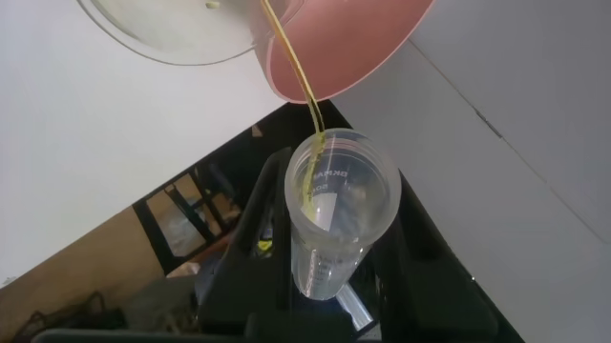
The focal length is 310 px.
1. In this photo, does the surface at [469, 171] lie less than 180 mm from the point the shot was taken from?
nope
2. Relative to the surface at [453, 293], how far back does the surface at [69, 21] sit? No need to be exact.
100 mm
3. Work out how far the surface at [48, 130] is from the camera's viewpoint. No need to be exact.
220 mm
4. Along the viewing direction, how far away is the surface at [412, 270]? No need to be exact.
76 mm
5. Is the surface at [129, 275] more remote from the camera than the surface at [542, 87]?
yep
6. Determine the distance from the surface at [542, 87] to the surface at [69, 21]. No need to be exact.
362 mm
7. Please compute the straight-line distance between the surface at [469, 171] and the surface at [48, 130]. No need to be exact.
449 mm
